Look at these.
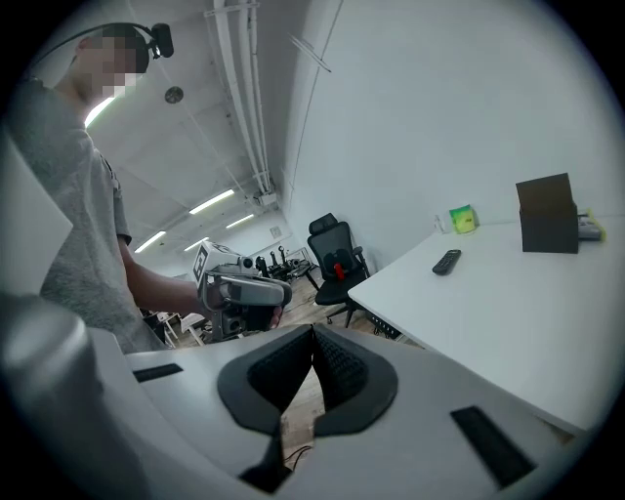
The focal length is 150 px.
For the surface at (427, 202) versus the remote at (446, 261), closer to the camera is the remote at (446, 261).
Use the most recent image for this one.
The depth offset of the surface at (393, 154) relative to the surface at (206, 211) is -3.44 m.
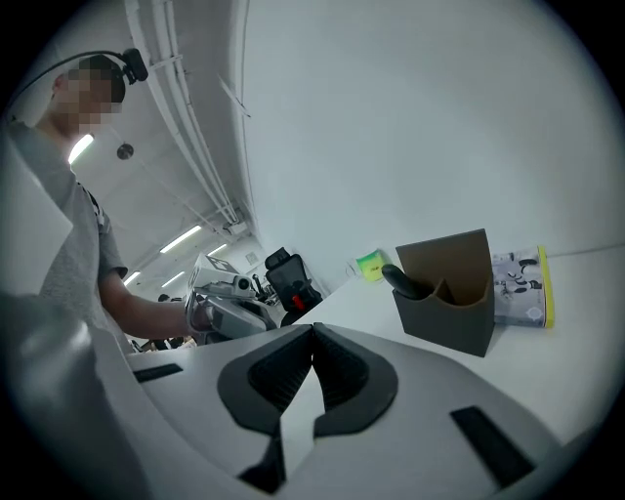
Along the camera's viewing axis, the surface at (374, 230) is 0.52 m out.
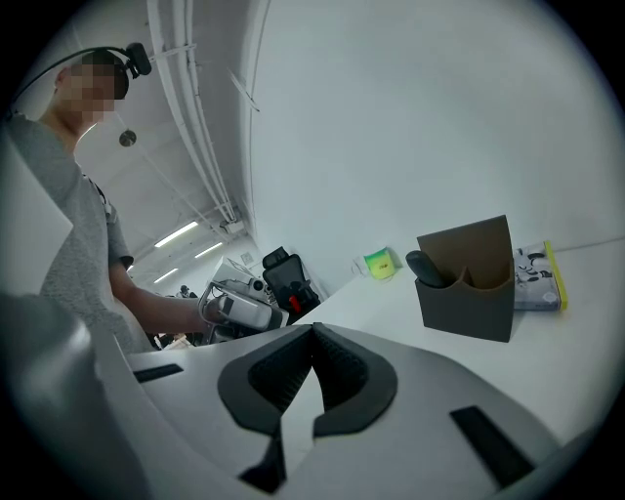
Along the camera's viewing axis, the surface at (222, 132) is 1.66 m out.
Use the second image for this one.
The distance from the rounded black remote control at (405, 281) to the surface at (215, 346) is 0.25 m.
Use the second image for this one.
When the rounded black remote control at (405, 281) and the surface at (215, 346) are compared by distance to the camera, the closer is the surface at (215, 346).
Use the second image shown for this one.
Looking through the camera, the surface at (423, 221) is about 0.34 m away.
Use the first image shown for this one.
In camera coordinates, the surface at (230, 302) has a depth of 0.19 m.
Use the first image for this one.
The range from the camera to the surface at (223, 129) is 2.13 m.
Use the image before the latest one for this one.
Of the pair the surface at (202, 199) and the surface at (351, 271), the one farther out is the surface at (202, 199).
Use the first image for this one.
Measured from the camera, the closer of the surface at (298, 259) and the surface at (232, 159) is the surface at (232, 159).
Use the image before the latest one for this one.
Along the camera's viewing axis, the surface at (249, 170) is 1.52 m out.
